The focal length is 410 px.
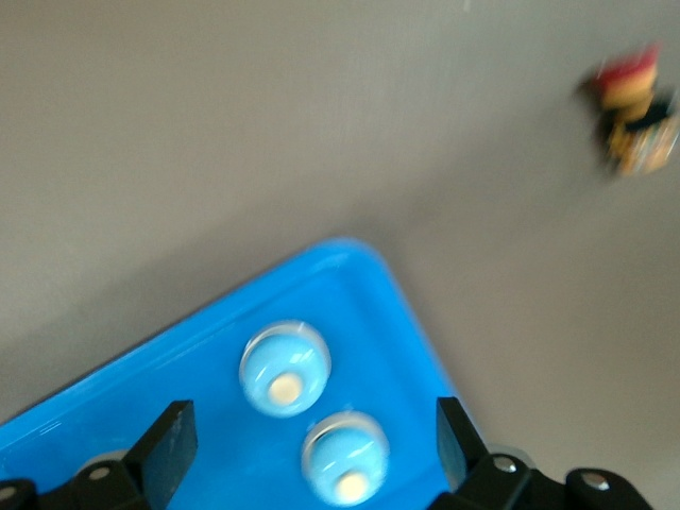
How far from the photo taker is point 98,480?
10.0 centimetres

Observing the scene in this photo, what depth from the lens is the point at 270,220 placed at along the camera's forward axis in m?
0.29

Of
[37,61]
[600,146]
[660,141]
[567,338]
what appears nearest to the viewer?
[37,61]

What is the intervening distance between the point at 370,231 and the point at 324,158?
62 millimetres

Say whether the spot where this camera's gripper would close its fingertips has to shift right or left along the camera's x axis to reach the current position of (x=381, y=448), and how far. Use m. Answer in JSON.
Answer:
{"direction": "right", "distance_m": 0.040}

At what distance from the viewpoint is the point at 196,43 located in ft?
0.88

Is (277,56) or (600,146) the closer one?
(277,56)

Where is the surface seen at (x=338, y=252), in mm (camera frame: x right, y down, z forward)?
(-3, -3, 271)

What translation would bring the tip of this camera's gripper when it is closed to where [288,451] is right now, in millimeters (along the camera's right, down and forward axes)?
(-32, 94, 159)

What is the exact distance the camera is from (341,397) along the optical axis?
321 mm

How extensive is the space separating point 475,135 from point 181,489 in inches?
13.77

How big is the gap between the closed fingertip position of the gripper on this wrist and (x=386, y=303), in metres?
0.13

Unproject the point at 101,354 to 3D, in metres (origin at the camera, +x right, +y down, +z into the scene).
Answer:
(-0.173, 0.070, 0.293)

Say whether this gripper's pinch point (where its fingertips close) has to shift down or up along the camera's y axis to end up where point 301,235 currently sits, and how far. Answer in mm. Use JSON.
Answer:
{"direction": "up", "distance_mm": 75}

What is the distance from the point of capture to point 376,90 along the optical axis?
288 mm

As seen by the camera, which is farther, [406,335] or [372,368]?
[372,368]

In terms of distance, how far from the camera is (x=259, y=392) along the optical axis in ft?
0.89

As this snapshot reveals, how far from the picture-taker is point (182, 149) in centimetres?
27.8

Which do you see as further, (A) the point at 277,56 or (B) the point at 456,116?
(B) the point at 456,116

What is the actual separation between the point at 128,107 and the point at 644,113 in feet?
1.16

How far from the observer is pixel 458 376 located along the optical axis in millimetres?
334

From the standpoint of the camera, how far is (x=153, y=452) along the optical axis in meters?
0.12

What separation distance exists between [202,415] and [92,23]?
0.28 meters

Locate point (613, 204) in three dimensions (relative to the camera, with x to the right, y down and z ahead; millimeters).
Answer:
(217, -42, 326)

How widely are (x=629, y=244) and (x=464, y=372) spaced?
0.561ft

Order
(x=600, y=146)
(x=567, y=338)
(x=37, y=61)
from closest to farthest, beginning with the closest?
(x=37, y=61)
(x=600, y=146)
(x=567, y=338)

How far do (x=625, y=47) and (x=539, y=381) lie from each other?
0.27m
